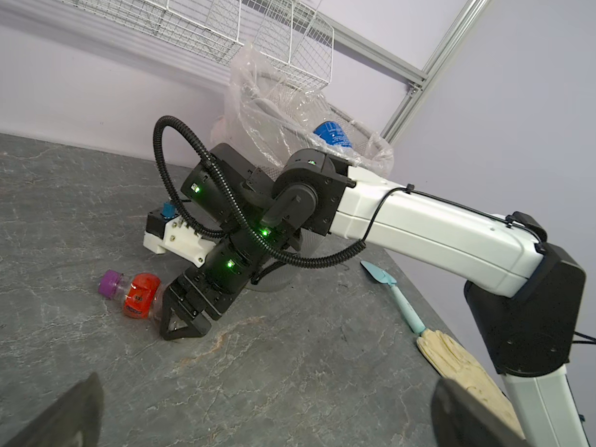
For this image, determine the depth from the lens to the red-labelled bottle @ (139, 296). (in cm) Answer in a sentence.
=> Seen from the camera, the red-labelled bottle @ (139, 296) lies at a depth of 41 cm.
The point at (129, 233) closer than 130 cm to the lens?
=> Yes
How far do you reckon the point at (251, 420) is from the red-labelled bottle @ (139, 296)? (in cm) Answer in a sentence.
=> Taking depth into account, the point at (251, 420) and the red-labelled bottle @ (139, 296) are 21 cm apart.
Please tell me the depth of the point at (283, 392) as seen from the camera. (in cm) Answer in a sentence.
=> The camera sees the point at (283, 392) at a depth of 47 cm.
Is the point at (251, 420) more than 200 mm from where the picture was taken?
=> Yes
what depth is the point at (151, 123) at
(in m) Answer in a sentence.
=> The point at (151, 123) appears at a camera distance of 0.70 m.
